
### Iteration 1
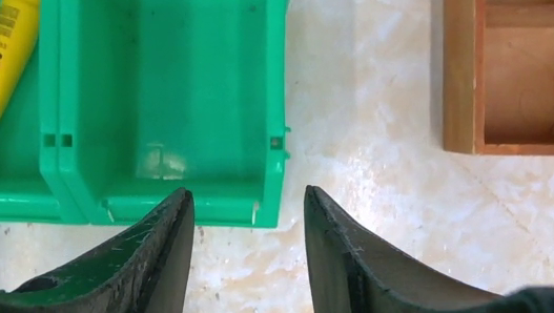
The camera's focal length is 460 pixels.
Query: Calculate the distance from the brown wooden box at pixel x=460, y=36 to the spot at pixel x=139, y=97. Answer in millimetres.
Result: About 219 mm, straight-line.
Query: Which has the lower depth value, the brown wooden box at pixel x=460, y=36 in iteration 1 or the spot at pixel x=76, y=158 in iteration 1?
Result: The spot at pixel x=76, y=158 in iteration 1 is the nearer one.

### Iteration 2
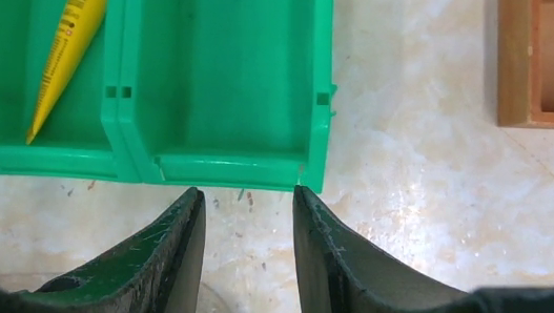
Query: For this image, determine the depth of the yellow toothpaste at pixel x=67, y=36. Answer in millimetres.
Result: The yellow toothpaste at pixel x=67, y=36 sits about 305 mm away.
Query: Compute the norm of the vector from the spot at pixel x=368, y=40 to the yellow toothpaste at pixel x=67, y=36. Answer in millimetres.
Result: About 211 mm apart.
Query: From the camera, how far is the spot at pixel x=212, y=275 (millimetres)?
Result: Roughly 334 mm from the viewpoint.
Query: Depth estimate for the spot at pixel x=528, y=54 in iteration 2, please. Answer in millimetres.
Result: It's roughly 271 mm from the lens.

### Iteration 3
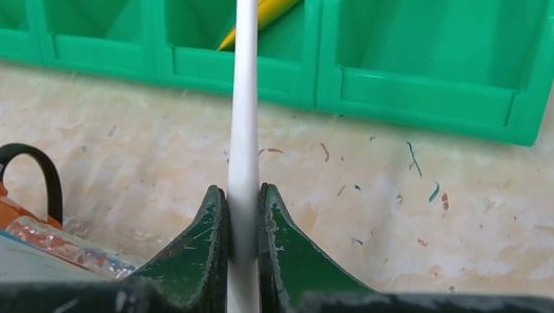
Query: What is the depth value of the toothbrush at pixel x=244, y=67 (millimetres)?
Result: Approximately 131 mm.
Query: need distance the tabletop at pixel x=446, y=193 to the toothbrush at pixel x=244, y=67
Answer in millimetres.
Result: Roughly 178 mm.
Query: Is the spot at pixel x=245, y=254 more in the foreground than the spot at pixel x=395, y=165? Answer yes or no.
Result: yes

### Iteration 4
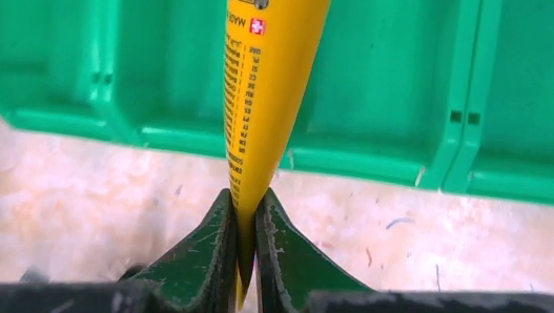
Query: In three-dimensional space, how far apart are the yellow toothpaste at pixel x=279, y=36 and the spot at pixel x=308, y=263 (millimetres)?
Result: Estimated: 51 mm.
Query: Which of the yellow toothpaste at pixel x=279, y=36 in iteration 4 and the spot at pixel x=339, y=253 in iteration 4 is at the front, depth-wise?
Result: That's the yellow toothpaste at pixel x=279, y=36 in iteration 4.
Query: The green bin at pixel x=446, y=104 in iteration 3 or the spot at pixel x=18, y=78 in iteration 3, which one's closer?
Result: The green bin at pixel x=446, y=104 in iteration 3 is the nearer one.
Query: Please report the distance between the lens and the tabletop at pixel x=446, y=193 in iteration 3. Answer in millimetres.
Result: Looks like 265 mm.
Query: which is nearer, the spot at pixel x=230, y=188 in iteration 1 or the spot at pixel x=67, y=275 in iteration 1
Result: The spot at pixel x=67, y=275 in iteration 1 is the nearer one.
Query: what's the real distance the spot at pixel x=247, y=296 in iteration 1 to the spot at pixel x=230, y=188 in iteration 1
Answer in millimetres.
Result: I get 84 mm.
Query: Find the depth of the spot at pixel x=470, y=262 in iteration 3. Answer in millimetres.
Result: Looks like 245 mm.
